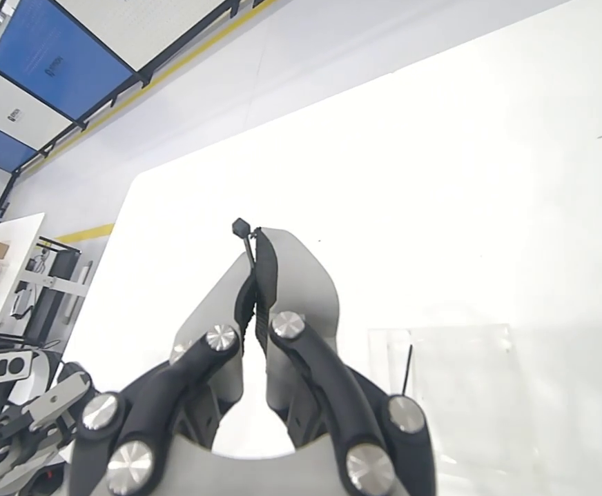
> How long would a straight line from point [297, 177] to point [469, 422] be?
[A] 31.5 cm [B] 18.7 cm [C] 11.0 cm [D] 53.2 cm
[A] 31.5 cm
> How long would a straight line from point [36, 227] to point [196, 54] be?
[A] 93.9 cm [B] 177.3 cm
[B] 177.3 cm
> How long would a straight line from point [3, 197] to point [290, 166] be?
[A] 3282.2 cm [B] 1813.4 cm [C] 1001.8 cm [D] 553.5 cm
[D] 553.5 cm
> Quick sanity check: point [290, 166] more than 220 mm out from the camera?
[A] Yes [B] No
[A] Yes
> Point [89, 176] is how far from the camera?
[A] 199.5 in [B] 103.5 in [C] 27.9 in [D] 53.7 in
[B] 103.5 in
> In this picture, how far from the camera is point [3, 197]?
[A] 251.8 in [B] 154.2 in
[B] 154.2 in
